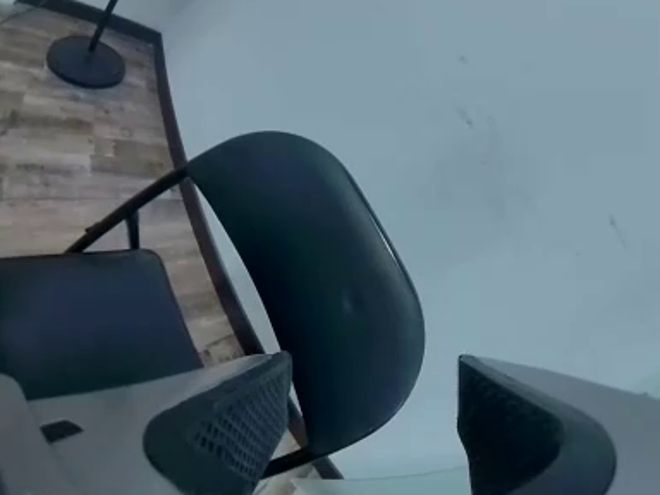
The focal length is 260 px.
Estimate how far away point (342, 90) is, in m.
0.650
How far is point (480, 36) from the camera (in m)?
0.499
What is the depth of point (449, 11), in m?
0.520
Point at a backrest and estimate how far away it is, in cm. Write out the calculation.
Pixel: (329, 277)
Edges: (263, 303), (392, 247)
Span in pixels = sqrt((392 - 263)**2 + (303 - 247)**2) = 141 px
Actual span ~ 17.4 cm
Distance from the camera = focal length * actual span / span in pixels = 260 * 17.4 / 141 = 32.1 cm
